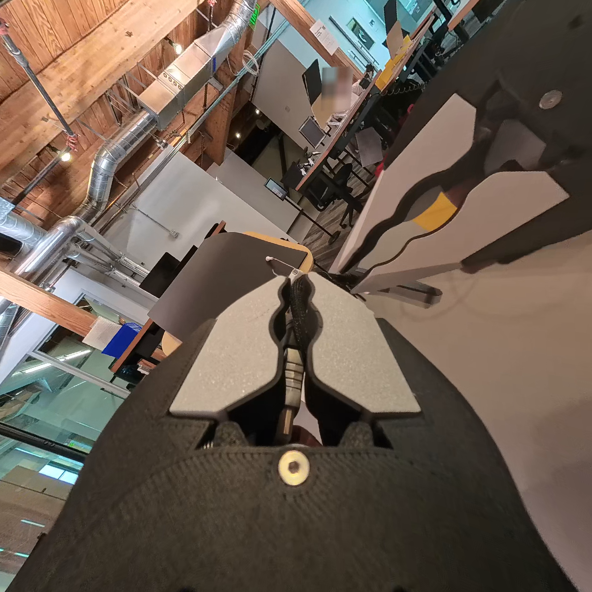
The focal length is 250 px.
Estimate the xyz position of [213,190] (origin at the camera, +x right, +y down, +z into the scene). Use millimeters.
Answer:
(-1583, -2034, 4785)

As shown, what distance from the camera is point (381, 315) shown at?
486 millimetres

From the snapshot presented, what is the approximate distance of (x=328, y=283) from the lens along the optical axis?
115 millimetres

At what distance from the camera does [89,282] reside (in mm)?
3471

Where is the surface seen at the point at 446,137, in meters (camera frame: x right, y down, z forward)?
(0.069, -0.073, 0.114)

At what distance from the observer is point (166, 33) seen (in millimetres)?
2877

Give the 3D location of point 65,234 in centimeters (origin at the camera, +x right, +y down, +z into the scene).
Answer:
(-236.4, -62.7, 254.4)

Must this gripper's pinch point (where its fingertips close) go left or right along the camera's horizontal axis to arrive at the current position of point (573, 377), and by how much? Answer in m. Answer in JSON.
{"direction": "right", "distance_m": 0.239}

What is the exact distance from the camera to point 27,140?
232.1 cm

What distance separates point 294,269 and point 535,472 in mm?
407

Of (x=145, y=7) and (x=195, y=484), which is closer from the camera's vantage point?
(x=195, y=484)

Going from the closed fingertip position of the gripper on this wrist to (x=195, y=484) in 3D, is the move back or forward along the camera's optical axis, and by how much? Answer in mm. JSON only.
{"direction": "back", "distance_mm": 96}

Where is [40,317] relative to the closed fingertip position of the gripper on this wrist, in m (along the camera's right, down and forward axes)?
(-3.298, 0.287, 3.060)

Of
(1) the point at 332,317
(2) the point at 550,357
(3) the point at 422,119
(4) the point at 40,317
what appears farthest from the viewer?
(4) the point at 40,317

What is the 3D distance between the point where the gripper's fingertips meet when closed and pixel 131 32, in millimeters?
4217

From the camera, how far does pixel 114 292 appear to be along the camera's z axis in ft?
11.742

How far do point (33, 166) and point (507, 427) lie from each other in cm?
456.1

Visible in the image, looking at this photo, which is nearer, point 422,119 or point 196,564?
point 196,564

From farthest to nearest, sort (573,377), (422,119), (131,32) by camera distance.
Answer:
1. (131,32)
2. (573,377)
3. (422,119)

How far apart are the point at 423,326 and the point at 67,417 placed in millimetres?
5454

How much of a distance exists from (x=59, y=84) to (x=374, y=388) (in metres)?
3.933

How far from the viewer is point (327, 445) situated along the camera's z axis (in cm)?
36.4

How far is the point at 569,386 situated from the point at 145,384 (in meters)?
0.316

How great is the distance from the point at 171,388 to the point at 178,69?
4.354m

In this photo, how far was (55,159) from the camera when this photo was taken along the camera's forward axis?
2.455 metres

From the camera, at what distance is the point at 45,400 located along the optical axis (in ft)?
12.517

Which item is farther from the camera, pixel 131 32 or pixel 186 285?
pixel 131 32
